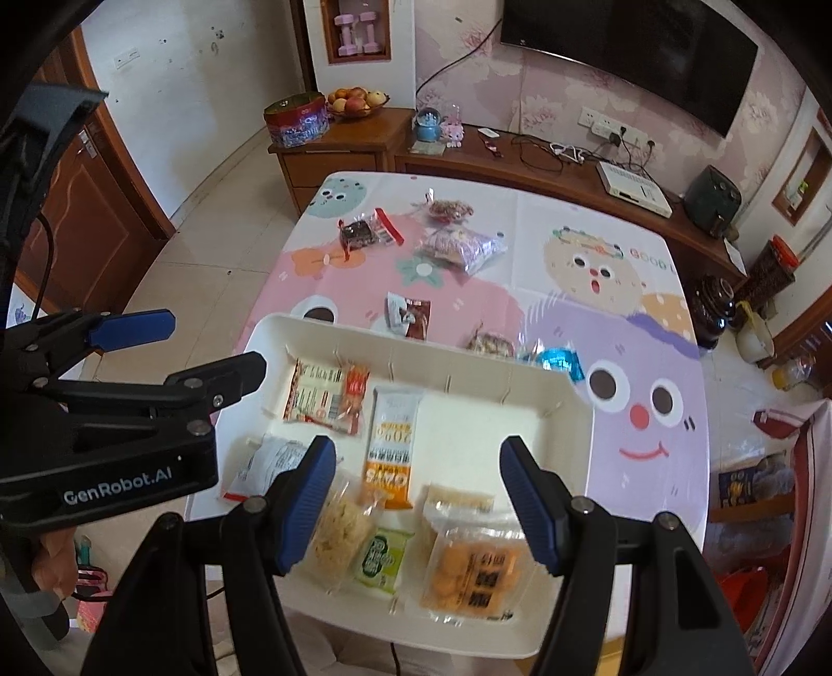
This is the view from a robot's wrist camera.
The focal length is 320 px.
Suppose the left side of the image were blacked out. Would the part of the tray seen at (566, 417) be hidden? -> No
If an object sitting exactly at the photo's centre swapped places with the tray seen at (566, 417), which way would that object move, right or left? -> Right
